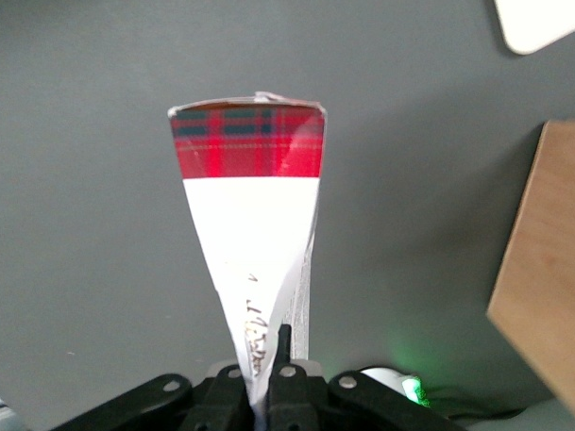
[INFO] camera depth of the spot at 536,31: 50.2 centimeters
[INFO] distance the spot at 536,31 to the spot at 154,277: 69.0 centimeters
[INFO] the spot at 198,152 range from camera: 12.0 centimeters
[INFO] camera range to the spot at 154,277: 63.3 centimeters
